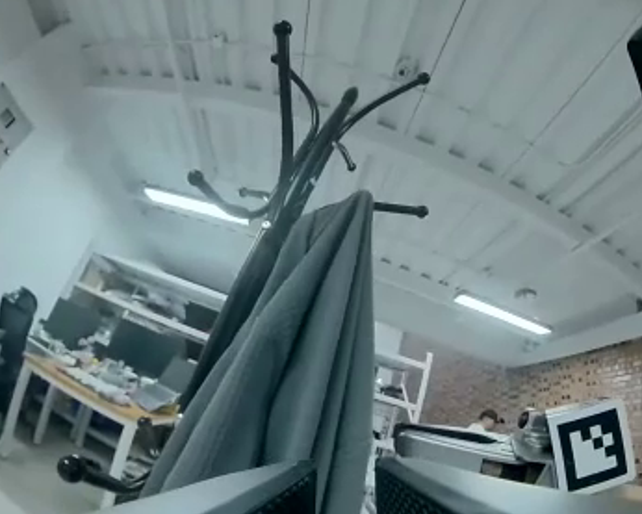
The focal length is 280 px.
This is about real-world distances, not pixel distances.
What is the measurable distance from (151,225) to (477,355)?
15.610 feet

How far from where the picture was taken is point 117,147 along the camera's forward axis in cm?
281.1

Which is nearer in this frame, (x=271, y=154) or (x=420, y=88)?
(x=420, y=88)

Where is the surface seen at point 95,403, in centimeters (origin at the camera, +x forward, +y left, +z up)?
(119.1, 128.0, -74.9)

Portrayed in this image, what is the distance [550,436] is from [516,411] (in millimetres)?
4011

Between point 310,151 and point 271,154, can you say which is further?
point 271,154

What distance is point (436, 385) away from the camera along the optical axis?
17.155 feet

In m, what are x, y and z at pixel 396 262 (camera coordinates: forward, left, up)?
(3.080, -0.837, -0.049)

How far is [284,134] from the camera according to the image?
0.360m

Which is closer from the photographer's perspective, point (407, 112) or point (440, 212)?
point (407, 112)

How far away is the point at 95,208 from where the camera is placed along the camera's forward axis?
2.731 meters

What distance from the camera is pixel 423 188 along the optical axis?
2120 mm

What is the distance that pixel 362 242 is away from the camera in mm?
255

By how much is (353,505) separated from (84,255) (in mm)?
3651

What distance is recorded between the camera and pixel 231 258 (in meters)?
3.585

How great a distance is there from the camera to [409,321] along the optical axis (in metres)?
3.279

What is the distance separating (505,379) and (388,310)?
2148 millimetres

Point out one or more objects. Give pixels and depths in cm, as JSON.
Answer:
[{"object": "garment", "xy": [295, 372], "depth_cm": 17.5}]
